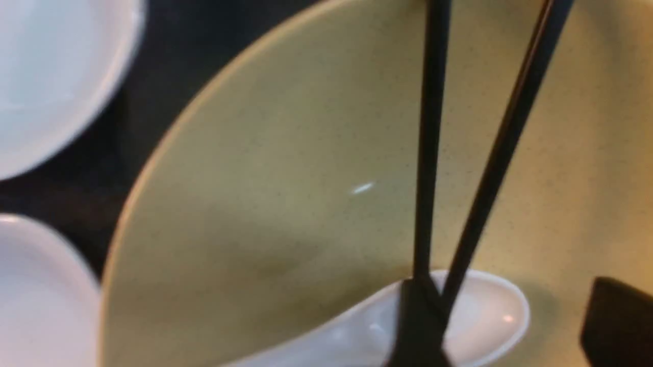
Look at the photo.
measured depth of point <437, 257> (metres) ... 0.197
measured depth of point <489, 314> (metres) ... 0.192
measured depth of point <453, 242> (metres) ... 0.193
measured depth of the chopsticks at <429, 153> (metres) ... 0.174
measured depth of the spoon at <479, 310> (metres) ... 0.192
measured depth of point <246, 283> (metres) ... 0.180
